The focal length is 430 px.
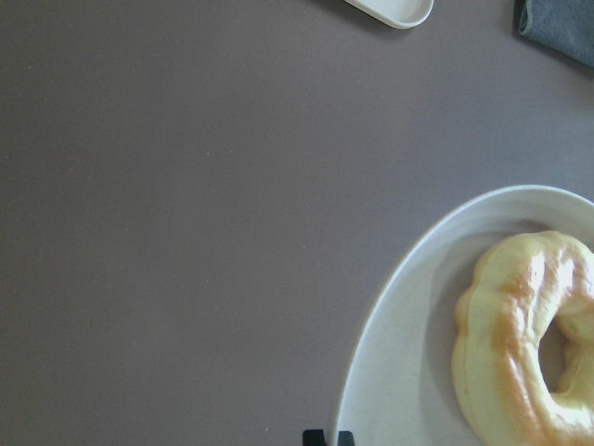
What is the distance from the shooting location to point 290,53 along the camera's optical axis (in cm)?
34.0

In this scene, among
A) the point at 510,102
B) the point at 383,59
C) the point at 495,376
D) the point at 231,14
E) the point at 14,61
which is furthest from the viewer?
the point at 510,102

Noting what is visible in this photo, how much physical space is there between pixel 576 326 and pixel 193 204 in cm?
23.8

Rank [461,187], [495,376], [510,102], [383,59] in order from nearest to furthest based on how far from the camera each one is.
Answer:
[495,376], [383,59], [461,187], [510,102]

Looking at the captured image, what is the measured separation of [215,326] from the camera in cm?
30.9

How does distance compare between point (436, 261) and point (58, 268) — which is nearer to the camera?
point (436, 261)

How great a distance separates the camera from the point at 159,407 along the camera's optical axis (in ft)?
0.961

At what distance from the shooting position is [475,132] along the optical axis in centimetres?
40.4

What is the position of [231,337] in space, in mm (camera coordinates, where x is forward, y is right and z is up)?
(313, -48, -81)

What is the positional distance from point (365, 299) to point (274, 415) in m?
0.114

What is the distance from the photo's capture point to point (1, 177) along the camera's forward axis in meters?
0.266

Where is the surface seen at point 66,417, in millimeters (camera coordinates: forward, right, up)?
(273, -147, -122)

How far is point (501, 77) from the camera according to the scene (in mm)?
419

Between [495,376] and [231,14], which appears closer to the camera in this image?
[495,376]

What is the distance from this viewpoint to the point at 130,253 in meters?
0.291

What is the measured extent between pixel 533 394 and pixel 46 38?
33.6 cm

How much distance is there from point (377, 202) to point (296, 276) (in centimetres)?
9.4

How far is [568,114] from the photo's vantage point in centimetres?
45.1

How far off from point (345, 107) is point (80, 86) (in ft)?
0.645

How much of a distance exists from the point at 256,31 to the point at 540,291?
0.267 metres

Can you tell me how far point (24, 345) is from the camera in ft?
0.874

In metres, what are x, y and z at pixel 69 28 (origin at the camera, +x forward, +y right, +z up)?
(0.284, -0.151, 0.130)
